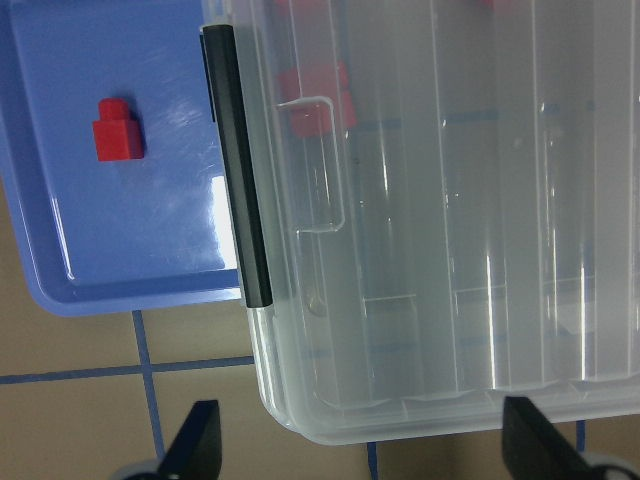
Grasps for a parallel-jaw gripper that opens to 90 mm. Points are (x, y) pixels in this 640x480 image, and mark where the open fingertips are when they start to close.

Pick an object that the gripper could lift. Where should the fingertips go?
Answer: [[93, 138], [151, 133]]

